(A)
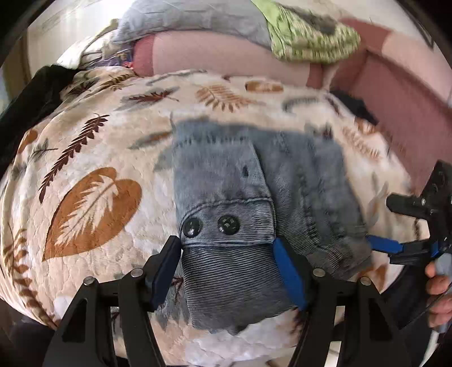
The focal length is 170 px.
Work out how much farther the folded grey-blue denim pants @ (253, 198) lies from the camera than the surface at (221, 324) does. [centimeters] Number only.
3.9
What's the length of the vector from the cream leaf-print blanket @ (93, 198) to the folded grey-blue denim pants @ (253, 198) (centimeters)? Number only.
18.5
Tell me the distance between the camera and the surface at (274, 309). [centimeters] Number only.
10.4
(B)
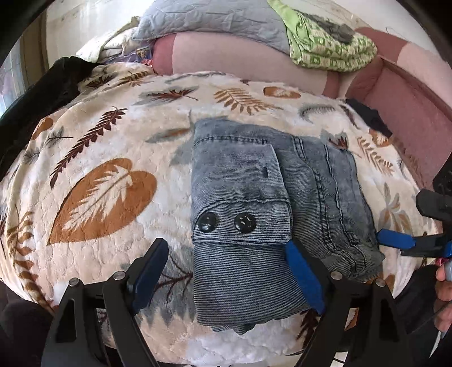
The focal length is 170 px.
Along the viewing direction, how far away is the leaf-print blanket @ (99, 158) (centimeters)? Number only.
20.6
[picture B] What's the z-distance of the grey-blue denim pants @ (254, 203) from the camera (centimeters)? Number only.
12.8
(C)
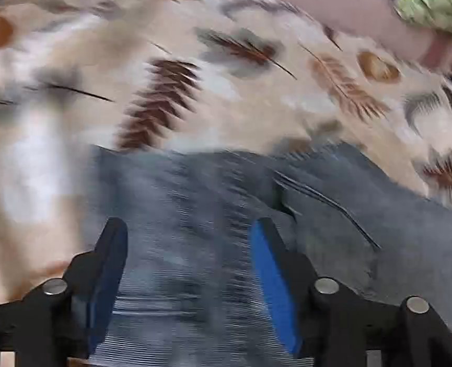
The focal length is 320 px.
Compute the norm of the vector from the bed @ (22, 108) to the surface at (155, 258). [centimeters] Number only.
18.9
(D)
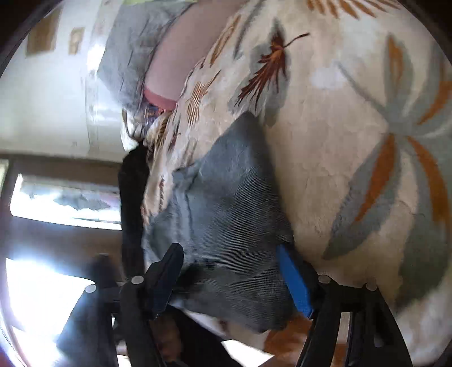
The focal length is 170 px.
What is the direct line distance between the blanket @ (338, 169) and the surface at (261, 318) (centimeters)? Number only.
11.3
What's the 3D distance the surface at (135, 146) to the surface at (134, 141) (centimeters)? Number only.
4.4
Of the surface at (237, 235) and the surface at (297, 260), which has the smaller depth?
surface at (297, 260)
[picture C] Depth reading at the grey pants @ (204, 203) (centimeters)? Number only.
23.9
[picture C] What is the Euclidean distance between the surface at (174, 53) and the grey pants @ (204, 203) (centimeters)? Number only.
24.0
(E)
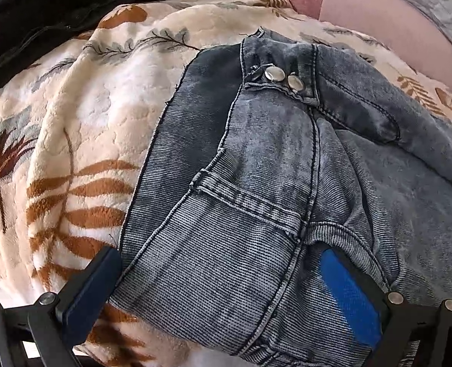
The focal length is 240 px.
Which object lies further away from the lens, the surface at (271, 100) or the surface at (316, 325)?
surface at (271, 100)
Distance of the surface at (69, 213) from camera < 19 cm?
yep
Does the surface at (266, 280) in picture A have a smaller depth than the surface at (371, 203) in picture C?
yep
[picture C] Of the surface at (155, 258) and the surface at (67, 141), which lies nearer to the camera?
surface at (155, 258)
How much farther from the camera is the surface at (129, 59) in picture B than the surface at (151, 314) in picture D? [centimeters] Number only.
39.5
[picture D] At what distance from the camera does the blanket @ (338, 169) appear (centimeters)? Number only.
7.8
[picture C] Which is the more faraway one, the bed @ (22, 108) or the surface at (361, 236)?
surface at (361, 236)
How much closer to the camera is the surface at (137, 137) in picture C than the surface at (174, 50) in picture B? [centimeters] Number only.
17.4
